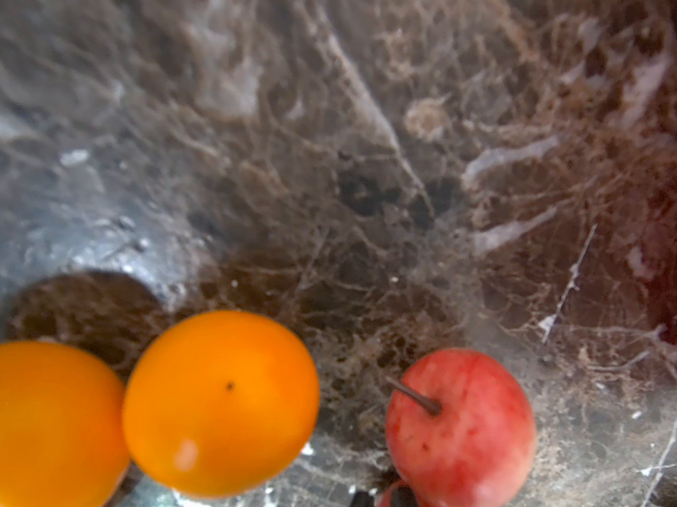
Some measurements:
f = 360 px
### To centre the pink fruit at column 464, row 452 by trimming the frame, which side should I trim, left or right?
Left.

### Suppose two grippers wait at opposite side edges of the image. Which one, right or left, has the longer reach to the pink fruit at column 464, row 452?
Left.

